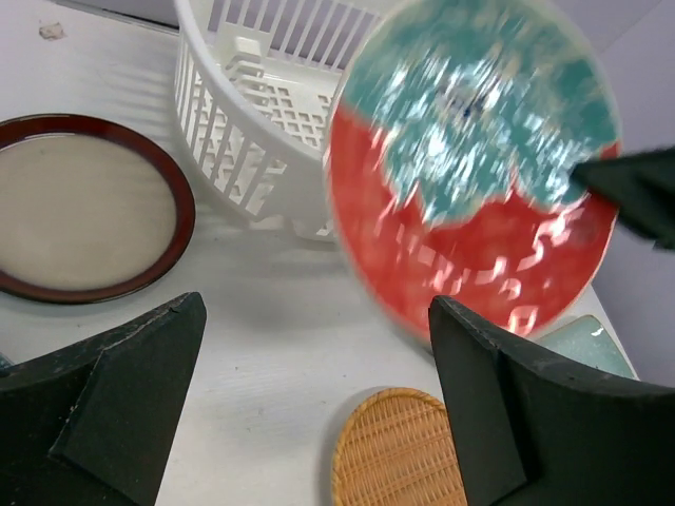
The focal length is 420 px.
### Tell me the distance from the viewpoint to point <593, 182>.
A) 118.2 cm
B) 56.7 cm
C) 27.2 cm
C) 27.2 cm

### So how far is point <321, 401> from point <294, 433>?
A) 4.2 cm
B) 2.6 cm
A) 4.2 cm

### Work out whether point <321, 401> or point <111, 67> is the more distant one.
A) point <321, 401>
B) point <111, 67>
B) point <111, 67>

